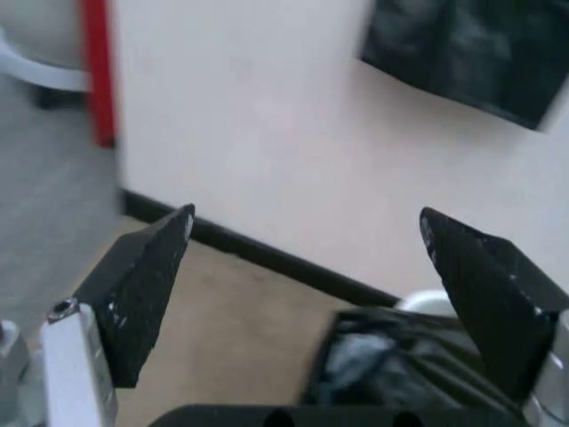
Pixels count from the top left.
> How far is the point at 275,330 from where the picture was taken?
59.9 cm, roughly.
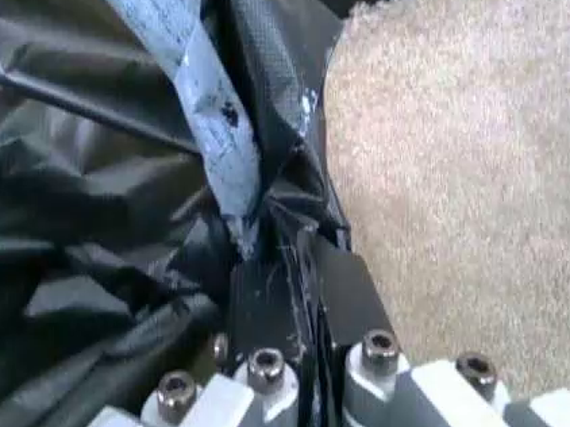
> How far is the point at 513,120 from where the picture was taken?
46.5 cm, roughly.
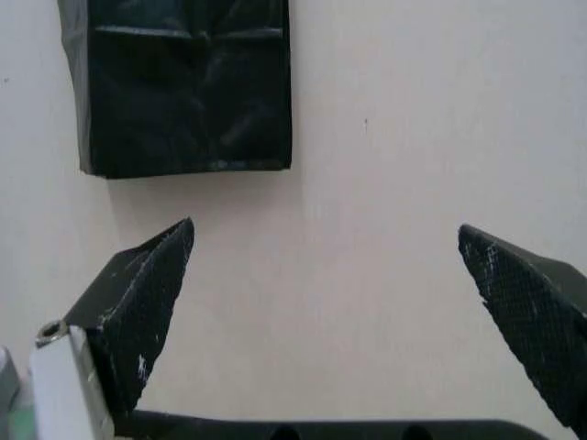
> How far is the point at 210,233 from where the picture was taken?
43.2 cm, roughly.
